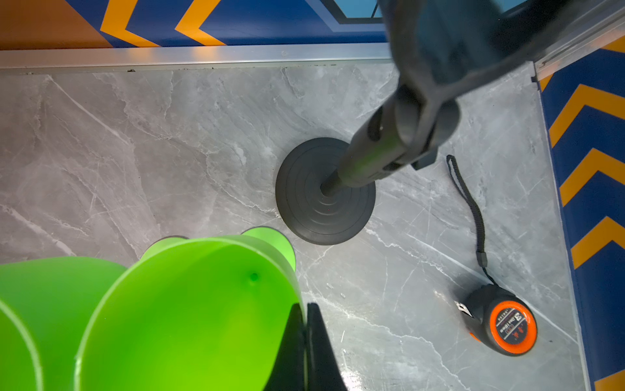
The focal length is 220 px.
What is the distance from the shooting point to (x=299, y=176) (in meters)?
0.236

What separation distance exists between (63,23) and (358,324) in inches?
17.64

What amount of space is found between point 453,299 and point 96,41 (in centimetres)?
50.9

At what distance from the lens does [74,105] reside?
245 millimetres

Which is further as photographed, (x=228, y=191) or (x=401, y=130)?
(x=228, y=191)

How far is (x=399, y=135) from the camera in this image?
0.215 feet

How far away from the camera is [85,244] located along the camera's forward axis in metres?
0.231

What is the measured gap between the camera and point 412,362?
24.0cm

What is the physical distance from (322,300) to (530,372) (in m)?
0.249

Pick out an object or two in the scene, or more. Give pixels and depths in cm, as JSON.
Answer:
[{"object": "tape measure", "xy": [507, 321], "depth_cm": 21.6}]

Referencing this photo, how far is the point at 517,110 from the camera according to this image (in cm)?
27.9

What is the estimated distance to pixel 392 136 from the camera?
68 mm

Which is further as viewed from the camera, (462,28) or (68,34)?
(68,34)

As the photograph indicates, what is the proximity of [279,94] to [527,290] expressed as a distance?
1.187 ft

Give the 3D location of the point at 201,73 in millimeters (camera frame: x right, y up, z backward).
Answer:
(-123, 127, -258)

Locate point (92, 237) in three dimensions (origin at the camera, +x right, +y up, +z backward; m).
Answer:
(-0.225, -0.048, -0.232)

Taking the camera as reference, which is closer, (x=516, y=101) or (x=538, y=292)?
(x=538, y=292)

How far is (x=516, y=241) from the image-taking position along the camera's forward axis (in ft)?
0.857
